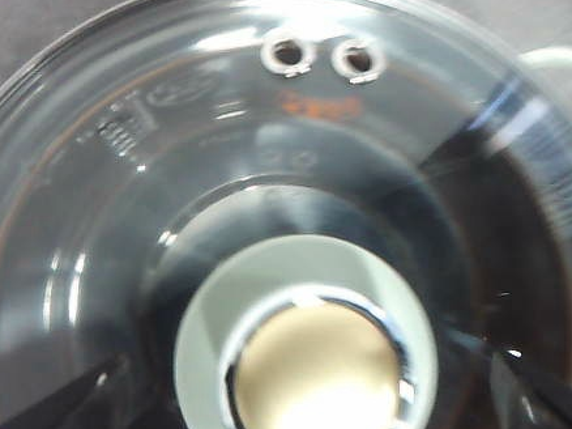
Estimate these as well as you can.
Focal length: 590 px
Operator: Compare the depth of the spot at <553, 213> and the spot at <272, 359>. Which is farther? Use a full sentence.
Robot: Of the pair the spot at <553, 213> and the spot at <272, 359>, the one farther out is the spot at <553, 213>.
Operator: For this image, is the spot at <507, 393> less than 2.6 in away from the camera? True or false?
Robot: False.
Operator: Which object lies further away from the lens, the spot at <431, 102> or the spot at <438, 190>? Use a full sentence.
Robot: Comparing how far the spot at <431, 102> and the spot at <438, 190> are from the camera, the farther is the spot at <438, 190>.
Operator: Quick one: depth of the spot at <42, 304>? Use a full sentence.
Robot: The spot at <42, 304> lies at roughly 9.5 in from the camera.
